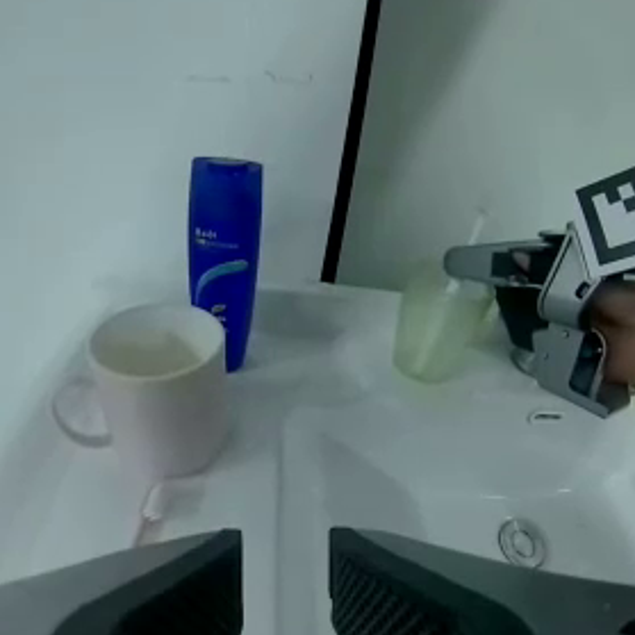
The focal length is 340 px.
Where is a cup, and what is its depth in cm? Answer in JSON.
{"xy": [158, 360], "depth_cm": 23.8}
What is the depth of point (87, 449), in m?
0.229
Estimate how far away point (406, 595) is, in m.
0.064
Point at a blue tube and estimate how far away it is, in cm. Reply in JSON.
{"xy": [224, 246], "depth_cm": 24.3}
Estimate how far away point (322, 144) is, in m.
0.285
